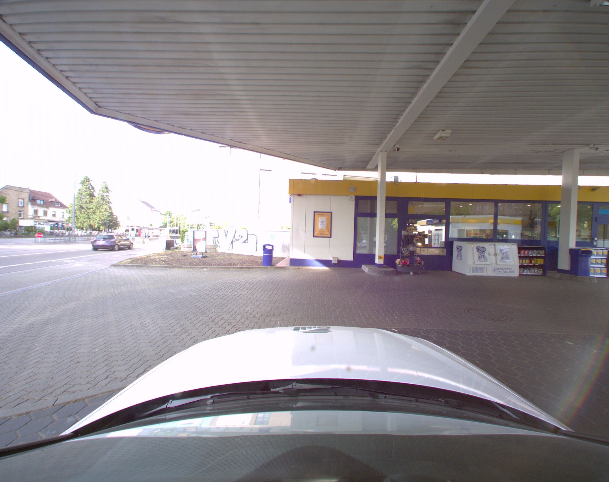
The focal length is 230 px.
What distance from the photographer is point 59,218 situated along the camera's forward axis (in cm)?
6968

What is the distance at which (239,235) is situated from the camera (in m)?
17.0

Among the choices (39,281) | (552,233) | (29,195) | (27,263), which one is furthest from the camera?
(29,195)

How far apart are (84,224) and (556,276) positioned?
87806 mm

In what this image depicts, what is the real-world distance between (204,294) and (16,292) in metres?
5.60

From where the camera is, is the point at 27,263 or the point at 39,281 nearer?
the point at 39,281

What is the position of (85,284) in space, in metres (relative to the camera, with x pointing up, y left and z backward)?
(-1.44, 7.33, -7.49)

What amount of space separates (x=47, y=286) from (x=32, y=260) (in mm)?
9765

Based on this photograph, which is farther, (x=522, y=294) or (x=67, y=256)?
(x=67, y=256)

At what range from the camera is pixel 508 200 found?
29.9 ft

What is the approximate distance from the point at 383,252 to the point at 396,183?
288 centimetres

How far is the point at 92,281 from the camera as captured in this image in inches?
307

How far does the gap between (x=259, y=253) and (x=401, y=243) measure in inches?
392

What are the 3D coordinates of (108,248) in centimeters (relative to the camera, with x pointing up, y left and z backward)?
(-73, 1729, -1965)

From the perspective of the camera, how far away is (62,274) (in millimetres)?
9271

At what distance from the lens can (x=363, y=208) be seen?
9394 mm

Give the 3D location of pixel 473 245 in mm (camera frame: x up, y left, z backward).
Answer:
(-194, -6015, -8329)

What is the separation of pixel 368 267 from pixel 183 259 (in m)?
9.57

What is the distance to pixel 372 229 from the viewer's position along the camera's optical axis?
9379 millimetres

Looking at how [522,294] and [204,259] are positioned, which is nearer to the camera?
[522,294]

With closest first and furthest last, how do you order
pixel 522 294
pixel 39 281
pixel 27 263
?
pixel 522 294 < pixel 39 281 < pixel 27 263

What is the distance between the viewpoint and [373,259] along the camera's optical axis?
9.32 metres

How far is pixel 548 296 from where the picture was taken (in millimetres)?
5843
